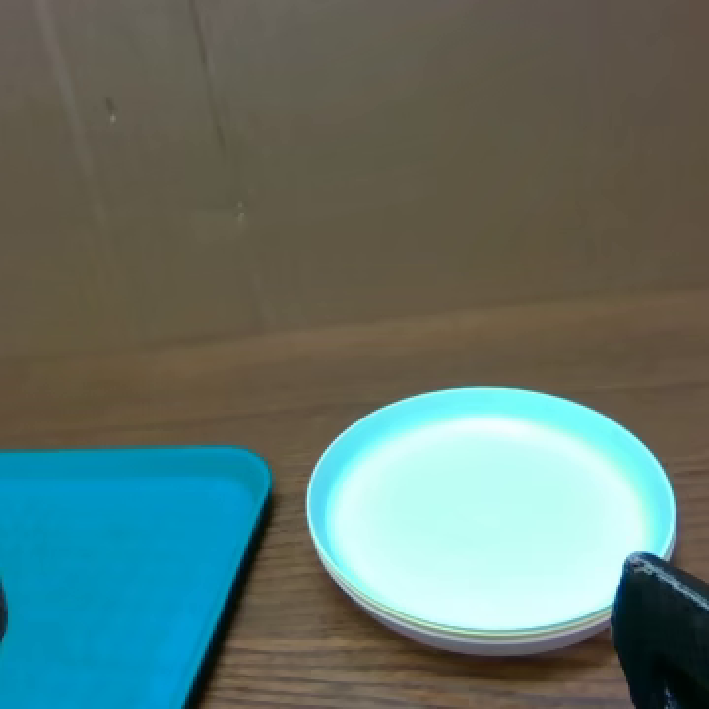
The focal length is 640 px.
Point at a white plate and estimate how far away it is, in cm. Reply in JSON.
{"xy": [489, 495], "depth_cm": 36.0}
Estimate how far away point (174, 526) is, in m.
0.395
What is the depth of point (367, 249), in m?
0.606
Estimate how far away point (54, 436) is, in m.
0.536
